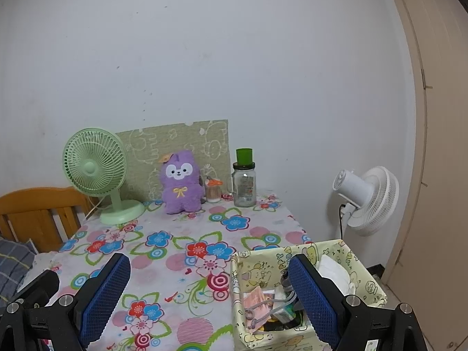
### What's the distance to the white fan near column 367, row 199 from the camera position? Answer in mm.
Roughly 637 mm from the viewpoint.

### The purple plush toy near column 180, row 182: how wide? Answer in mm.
126 mm, roughly.

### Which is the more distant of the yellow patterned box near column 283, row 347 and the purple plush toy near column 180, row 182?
The purple plush toy, it's more distant.

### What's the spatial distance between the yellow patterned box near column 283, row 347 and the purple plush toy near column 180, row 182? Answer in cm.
Around 57.6 cm, point to point.

